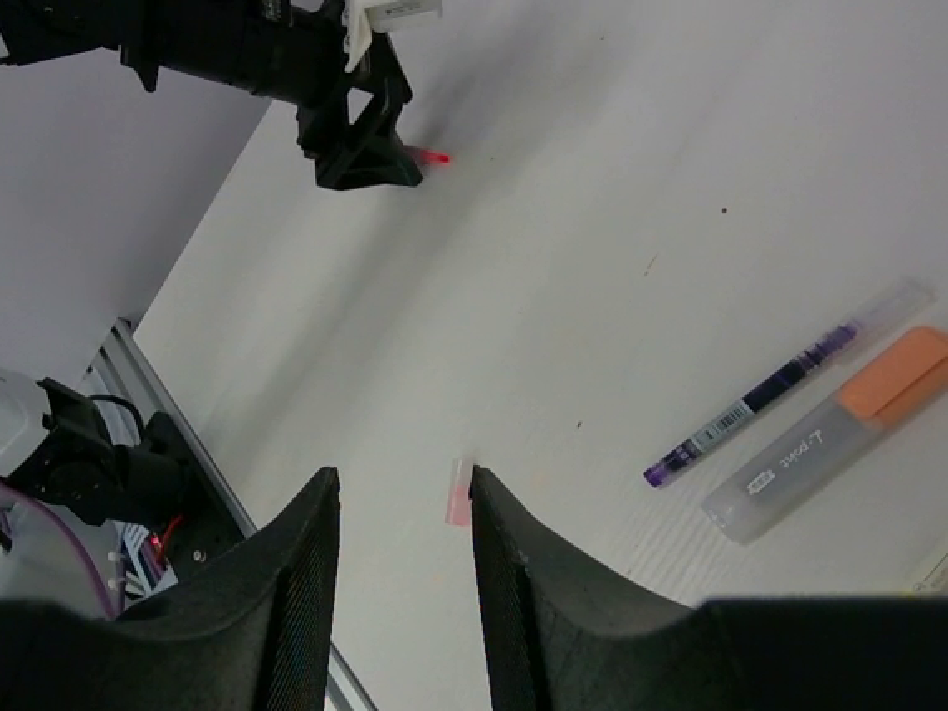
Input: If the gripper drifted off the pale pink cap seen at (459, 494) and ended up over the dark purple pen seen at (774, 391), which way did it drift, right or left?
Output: Right
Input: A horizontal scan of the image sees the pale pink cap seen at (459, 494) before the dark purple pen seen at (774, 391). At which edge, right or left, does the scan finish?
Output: Right
